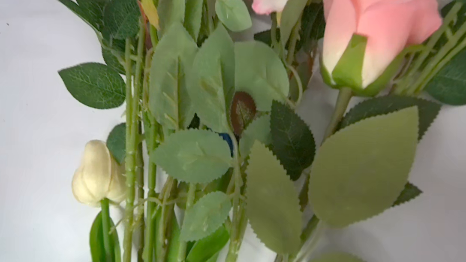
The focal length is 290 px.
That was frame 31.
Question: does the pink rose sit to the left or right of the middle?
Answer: right

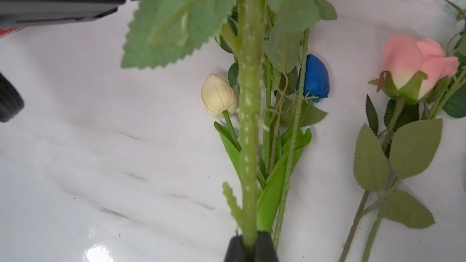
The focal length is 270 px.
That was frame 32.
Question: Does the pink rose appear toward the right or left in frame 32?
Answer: right

